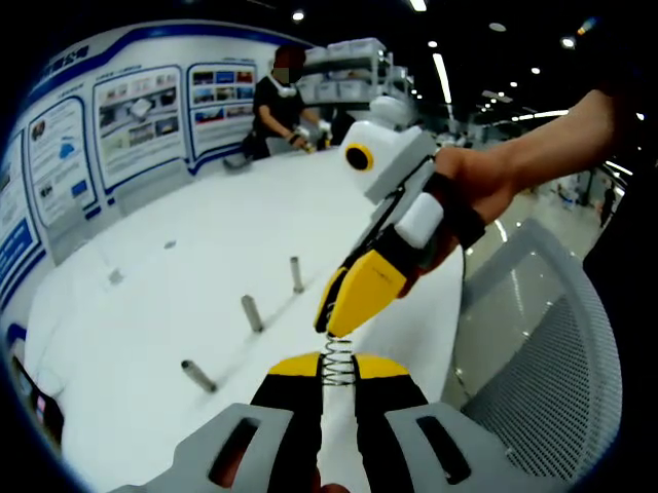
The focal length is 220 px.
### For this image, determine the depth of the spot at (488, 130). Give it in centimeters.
398.8 centimeters

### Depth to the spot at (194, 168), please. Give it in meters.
1.840 meters

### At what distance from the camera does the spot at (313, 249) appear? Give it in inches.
16.0 inches

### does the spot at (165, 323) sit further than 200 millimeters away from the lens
yes

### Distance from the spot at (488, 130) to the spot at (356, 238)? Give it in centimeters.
626.7 centimeters

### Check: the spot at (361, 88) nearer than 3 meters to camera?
yes

